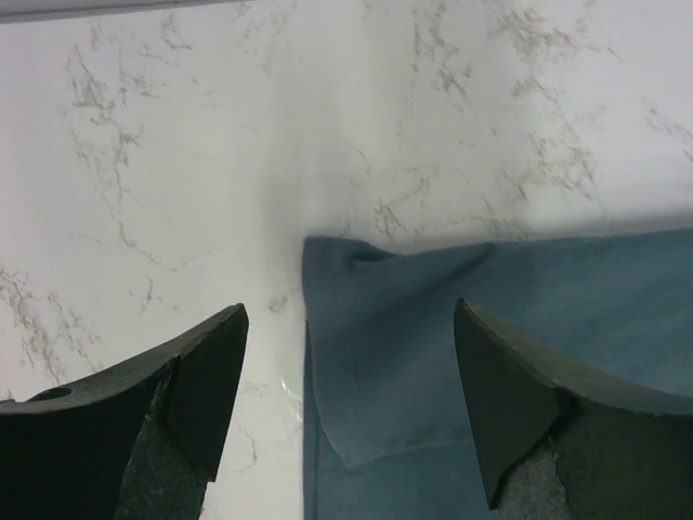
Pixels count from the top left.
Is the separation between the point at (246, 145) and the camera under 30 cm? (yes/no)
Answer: yes
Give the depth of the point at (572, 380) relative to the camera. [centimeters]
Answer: about 8.1 cm
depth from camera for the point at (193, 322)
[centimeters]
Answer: about 23.4 cm
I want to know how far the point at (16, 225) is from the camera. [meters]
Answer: about 0.233 m
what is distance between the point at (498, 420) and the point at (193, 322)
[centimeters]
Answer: about 18.0 cm
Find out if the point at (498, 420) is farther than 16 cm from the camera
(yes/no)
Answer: no
